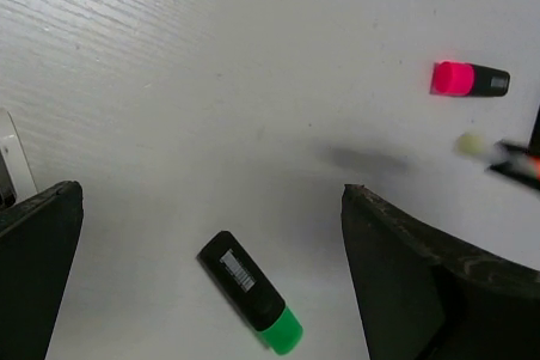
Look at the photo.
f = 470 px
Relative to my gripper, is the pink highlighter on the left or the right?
right
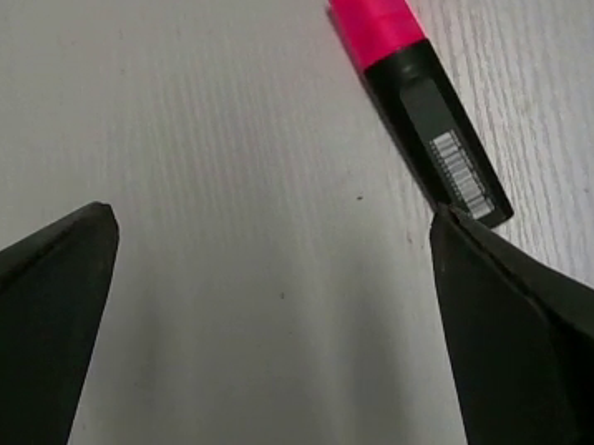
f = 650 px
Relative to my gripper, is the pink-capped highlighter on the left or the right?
right
